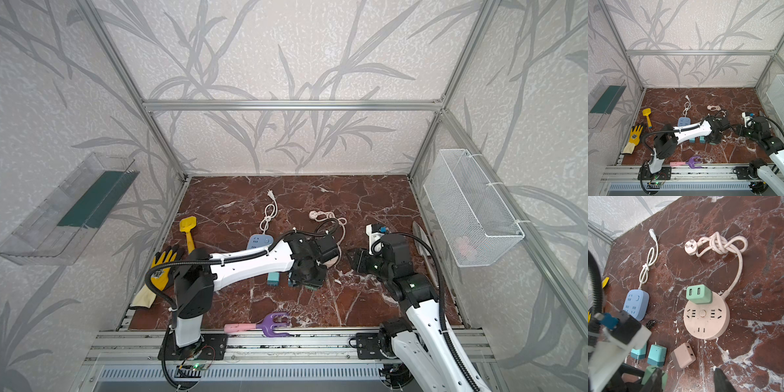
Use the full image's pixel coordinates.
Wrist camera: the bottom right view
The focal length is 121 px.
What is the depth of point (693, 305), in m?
0.282
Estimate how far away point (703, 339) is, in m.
0.277
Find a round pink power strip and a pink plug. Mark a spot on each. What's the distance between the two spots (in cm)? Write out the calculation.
Round pink power strip: pixel (706, 317), depth ≈ 25.6 cm
Pink plug: pixel (682, 355), depth ≈ 26.7 cm
Offset in the image plane ≈ 9.6 cm
Depth offset = 26.7 - 25.6 = 1.1 cm
Straight-line distance = √(offset in the image plane² + depth offset²) = √(9.6² + 1.1²) = 9.7 cm
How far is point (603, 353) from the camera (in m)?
0.146
